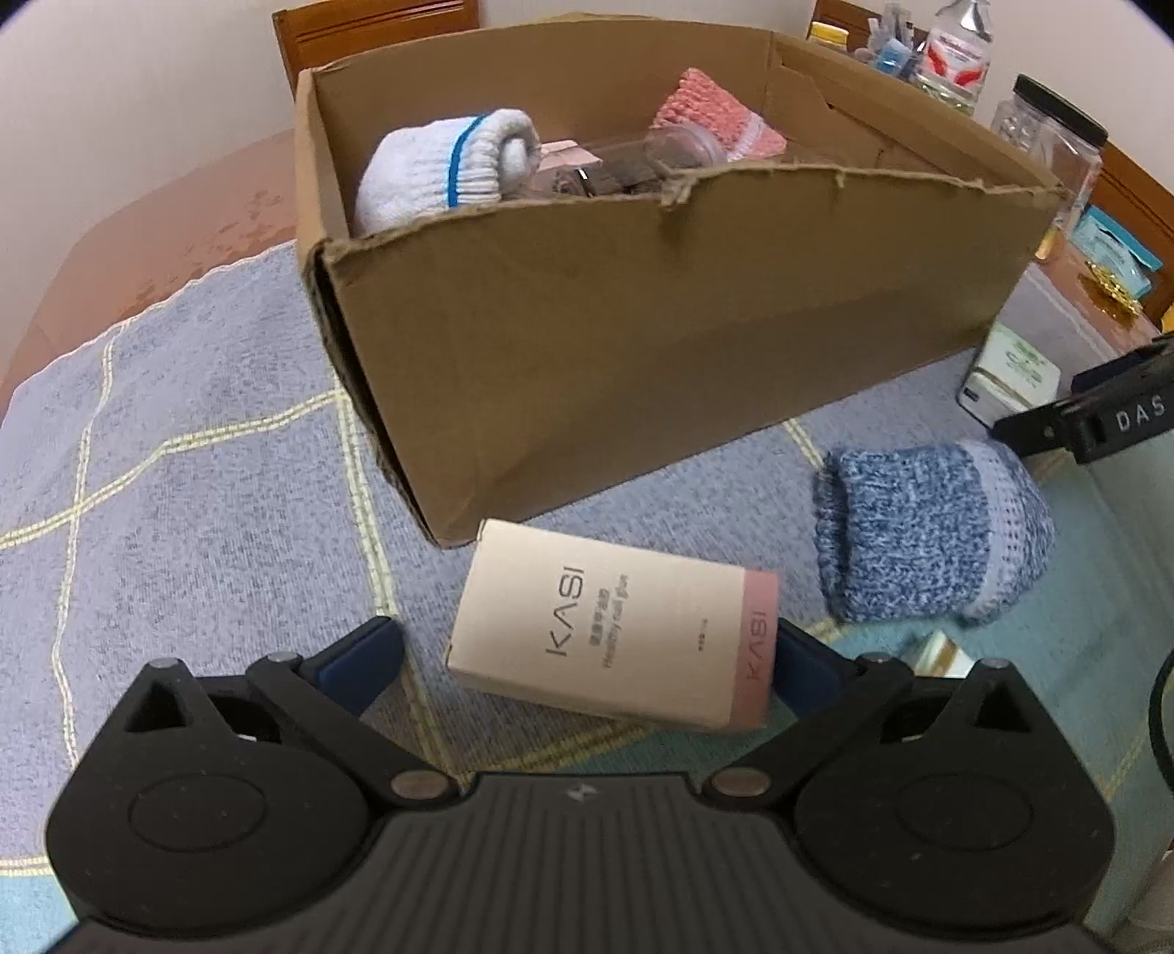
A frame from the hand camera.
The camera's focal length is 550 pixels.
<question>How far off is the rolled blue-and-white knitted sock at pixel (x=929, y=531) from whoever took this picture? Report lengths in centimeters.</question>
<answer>About 13.3 centimeters</answer>
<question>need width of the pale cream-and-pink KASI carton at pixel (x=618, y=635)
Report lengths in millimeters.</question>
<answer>About 42 millimeters</answer>
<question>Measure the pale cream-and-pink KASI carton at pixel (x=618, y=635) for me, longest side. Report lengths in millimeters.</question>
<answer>About 77 millimeters</answer>
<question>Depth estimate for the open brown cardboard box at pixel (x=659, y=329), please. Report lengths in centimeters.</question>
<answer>About 11.7 centimeters</answer>
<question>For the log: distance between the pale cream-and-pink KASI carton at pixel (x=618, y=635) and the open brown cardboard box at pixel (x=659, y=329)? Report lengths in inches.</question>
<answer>About 2.8 inches</answer>
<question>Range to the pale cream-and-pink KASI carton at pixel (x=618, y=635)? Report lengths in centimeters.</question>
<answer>About 12.5 centimeters</answer>
